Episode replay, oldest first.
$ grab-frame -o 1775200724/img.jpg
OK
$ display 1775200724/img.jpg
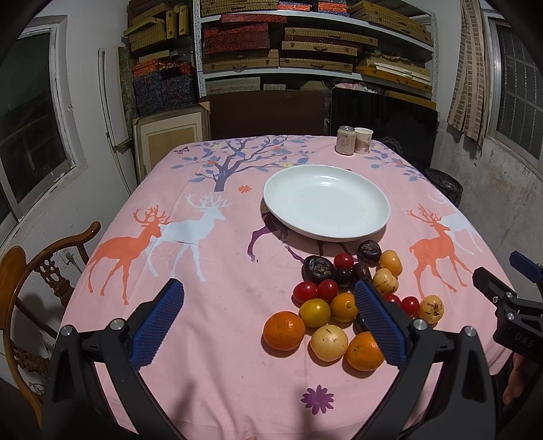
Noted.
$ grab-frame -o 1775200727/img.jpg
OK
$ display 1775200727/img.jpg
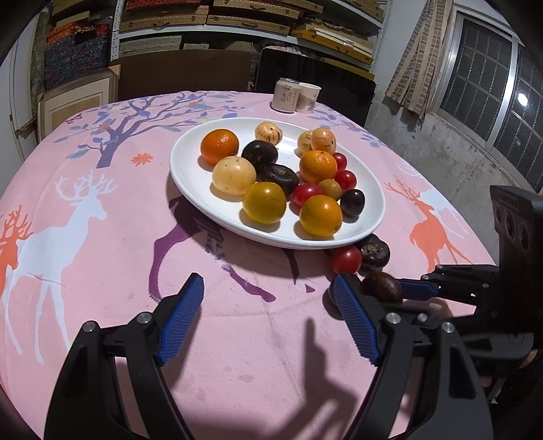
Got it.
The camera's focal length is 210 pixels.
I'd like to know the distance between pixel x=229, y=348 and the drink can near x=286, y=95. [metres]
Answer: 0.535 metres
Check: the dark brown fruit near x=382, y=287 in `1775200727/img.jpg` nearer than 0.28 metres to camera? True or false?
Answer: True
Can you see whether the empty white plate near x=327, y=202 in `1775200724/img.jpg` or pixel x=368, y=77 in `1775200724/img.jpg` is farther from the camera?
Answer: Pixel x=368, y=77 in `1775200724/img.jpg`
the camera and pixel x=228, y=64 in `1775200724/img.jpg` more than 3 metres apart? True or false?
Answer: False
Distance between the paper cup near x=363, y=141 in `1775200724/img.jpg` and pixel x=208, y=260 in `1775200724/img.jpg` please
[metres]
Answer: 0.624 metres
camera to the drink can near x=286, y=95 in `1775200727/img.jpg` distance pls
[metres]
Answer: 0.457 metres
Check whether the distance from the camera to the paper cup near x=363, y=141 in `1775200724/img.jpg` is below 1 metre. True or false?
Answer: True
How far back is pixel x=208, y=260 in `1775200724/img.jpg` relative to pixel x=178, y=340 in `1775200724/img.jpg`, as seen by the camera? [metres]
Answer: 0.106 metres
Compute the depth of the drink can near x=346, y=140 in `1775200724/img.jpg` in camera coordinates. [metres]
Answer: 0.616 metres
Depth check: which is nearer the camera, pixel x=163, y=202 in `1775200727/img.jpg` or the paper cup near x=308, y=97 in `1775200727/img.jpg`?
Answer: Pixel x=163, y=202 in `1775200727/img.jpg`
